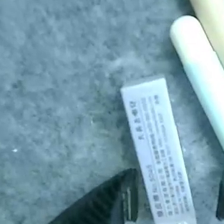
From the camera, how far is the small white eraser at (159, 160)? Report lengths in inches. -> ~4.8 inches.
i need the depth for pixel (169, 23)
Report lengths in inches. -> ~4.5 inches.
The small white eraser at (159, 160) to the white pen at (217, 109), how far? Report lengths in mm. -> ~30 millimeters.
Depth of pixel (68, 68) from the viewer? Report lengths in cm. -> ~12.7 centimeters.
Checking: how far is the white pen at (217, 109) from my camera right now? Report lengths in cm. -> ~11.0 centimeters.
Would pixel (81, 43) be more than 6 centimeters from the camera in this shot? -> Yes.
